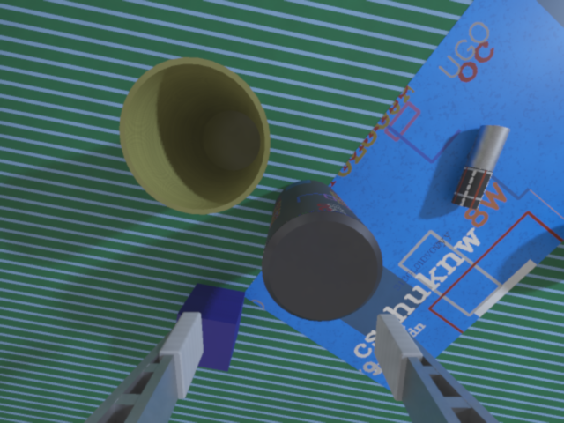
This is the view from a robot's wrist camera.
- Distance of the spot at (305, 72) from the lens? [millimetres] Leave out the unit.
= 228
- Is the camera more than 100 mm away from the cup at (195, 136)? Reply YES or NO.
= YES
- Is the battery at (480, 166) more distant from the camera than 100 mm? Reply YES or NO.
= YES
